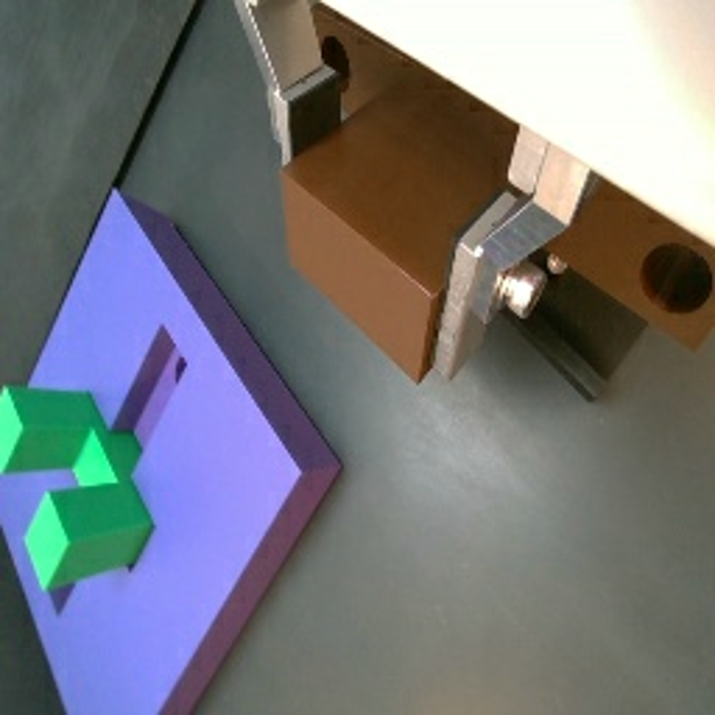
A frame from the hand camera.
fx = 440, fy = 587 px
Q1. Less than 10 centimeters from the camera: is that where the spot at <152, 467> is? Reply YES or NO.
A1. NO

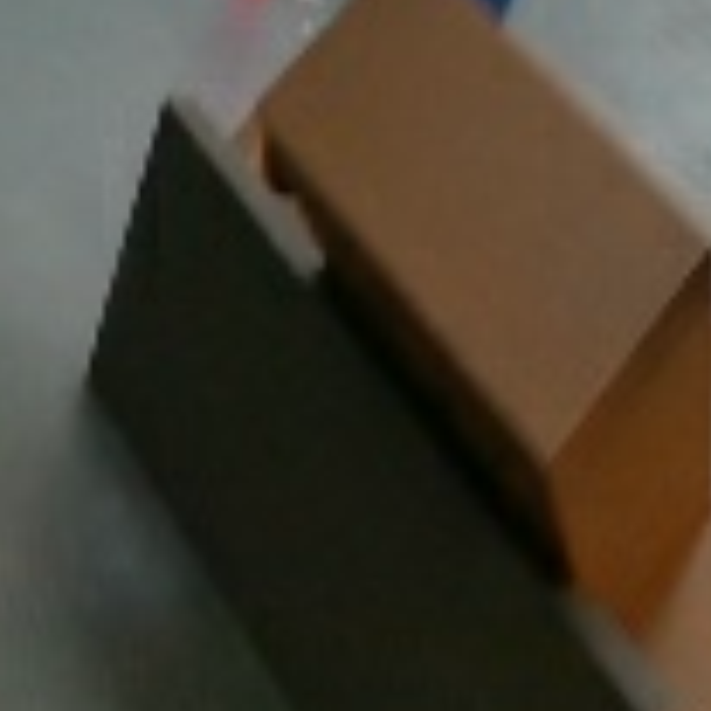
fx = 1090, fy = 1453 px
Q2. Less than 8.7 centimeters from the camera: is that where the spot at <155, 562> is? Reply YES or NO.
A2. NO

